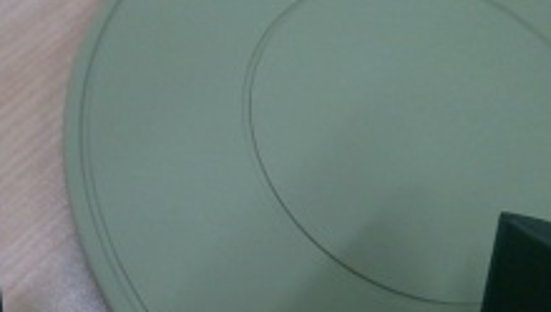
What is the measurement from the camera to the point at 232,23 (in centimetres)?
13.6

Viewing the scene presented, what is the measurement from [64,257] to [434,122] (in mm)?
91

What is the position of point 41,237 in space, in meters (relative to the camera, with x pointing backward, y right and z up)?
(-0.111, -0.051, -0.018)

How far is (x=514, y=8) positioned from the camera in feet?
0.525

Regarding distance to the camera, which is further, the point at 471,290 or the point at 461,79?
the point at 461,79

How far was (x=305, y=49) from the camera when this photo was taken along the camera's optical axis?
13.8 centimetres

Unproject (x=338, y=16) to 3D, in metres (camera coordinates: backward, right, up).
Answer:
(-0.145, 0.015, 0.035)

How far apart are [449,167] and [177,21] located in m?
0.072

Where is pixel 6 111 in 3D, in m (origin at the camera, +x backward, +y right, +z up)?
(-0.122, -0.064, 0.011)

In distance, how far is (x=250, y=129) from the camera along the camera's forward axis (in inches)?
4.92

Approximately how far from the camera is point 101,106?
119 millimetres

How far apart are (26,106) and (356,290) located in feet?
0.282

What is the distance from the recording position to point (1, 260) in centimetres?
10.7

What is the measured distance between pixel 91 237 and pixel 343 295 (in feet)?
0.173

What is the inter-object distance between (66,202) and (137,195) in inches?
0.73

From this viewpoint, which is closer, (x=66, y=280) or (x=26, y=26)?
(x=66, y=280)

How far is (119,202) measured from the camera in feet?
0.361

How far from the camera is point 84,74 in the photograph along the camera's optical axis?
0.122 metres

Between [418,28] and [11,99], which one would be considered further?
[418,28]

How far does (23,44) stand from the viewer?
0.131 meters
